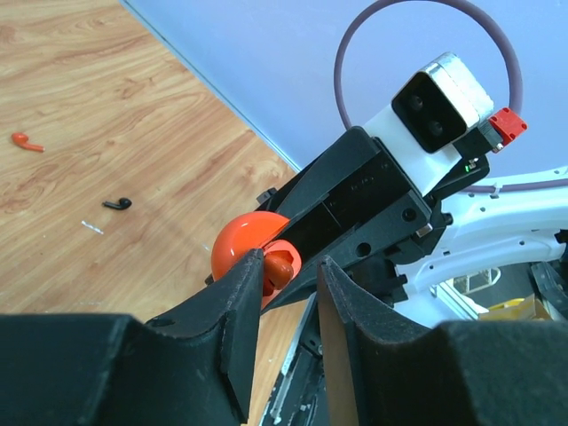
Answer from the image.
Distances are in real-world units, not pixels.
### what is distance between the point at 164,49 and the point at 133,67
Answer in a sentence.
A straight line from the point at 164,49 to the point at 133,67 would be 10.3 centimeters long.

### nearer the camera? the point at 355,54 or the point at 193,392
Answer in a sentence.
From the camera's viewpoint, the closer of the point at 355,54 and the point at 193,392 is the point at 193,392.

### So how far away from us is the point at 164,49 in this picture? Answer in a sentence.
The point at 164,49 sits 64.5 centimeters from the camera.

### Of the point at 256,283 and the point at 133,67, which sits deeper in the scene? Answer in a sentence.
In terms of distance to the camera, between the point at 256,283 and the point at 133,67 the larger belongs to the point at 133,67.

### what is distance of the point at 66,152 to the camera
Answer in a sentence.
Along the camera's viewing axis, the point at 66,152 is 42.3 centimeters out.

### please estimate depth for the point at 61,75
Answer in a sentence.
In this image, the depth of the point at 61,75 is roughly 47.4 centimeters.

